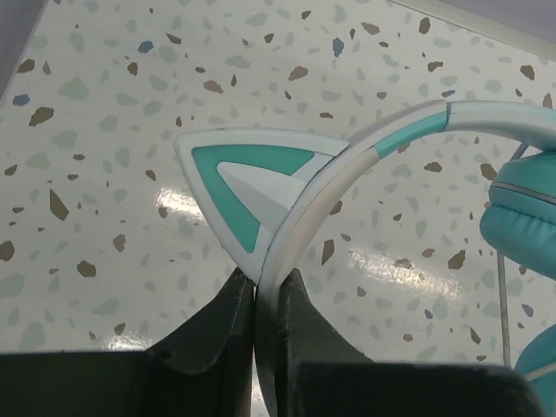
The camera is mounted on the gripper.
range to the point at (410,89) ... 17 inches
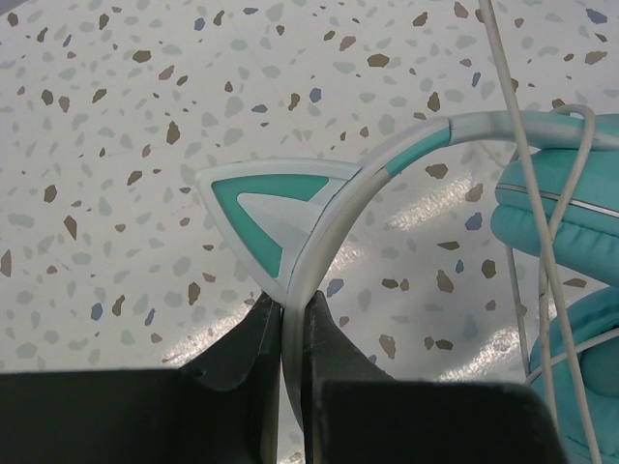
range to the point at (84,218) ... 15 inches
